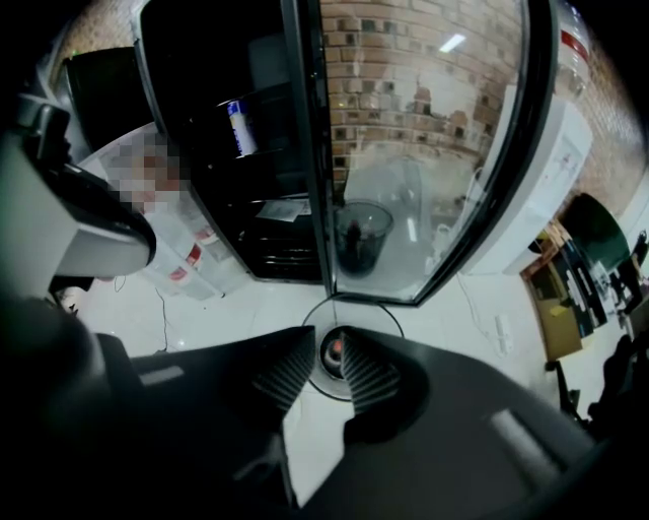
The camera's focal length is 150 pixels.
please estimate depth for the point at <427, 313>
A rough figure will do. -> 54 centimeters
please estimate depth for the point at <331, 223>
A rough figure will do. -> 33 centimeters
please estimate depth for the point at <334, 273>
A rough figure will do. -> 49 centimeters
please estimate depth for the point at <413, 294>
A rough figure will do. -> 52 centimeters
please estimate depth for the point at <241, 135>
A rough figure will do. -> 28 centimeters
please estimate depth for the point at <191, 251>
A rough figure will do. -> 56 centimeters
